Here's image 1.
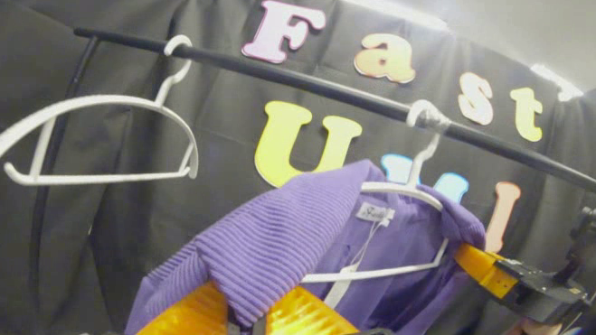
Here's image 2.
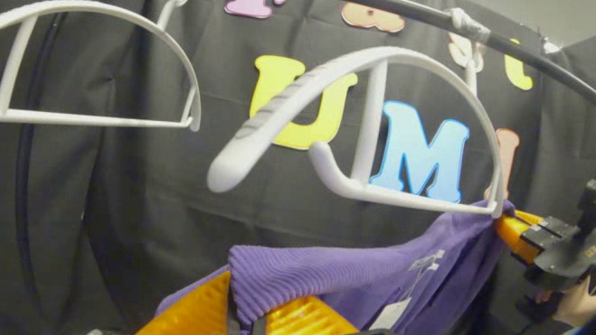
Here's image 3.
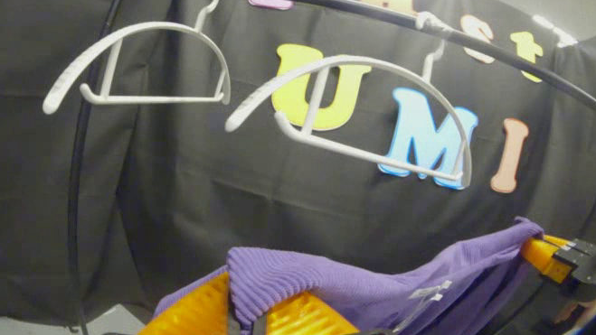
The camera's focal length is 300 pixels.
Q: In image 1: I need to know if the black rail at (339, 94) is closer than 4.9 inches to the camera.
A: nope
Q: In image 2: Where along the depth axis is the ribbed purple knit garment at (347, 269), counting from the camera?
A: 5.5 inches
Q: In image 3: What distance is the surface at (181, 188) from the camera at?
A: 34.8 inches
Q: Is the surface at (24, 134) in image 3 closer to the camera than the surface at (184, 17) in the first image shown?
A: yep
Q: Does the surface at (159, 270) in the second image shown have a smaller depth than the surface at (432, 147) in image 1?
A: nope
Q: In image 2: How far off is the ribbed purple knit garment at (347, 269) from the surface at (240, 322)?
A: 2.6 inches
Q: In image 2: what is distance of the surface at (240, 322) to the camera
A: 3.7 inches
